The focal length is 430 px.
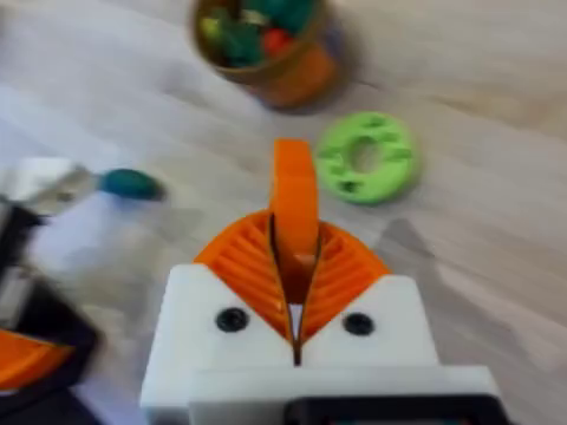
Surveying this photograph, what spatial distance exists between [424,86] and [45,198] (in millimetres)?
372

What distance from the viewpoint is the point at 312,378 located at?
0.104 meters

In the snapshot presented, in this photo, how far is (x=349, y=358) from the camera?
11.6cm

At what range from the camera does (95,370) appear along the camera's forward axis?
1.605 feet

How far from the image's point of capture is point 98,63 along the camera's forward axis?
60.9 centimetres

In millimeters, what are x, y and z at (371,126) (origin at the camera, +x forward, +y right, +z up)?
(419, 86, 84)

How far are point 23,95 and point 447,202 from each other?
0.627 meters

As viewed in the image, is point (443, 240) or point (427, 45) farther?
point (427, 45)

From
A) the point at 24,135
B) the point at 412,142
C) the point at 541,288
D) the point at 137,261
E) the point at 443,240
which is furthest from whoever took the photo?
the point at 24,135

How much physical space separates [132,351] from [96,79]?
37.4cm

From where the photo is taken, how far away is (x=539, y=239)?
348 mm

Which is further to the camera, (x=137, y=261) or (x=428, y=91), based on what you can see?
(x=137, y=261)

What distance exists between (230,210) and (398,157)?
0.609 feet

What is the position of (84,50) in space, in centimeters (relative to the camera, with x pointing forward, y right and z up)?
(62.7, -28.9, 23.7)

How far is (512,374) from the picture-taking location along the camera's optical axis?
1.060 ft

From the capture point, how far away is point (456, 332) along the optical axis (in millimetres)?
349

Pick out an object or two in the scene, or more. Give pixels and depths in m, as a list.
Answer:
- dark green vegetable (131, 182): 0.496 m
- holder (37, 182): 0.372 m

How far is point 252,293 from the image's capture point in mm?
143
